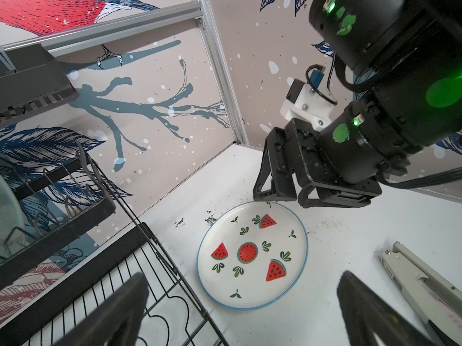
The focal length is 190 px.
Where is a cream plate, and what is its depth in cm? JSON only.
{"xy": [252, 255], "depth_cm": 35.5}
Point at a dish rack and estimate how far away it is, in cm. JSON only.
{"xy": [177, 322], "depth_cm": 30.4}
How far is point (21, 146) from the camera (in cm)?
41.8
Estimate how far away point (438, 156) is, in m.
0.385
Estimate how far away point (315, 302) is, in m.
0.290
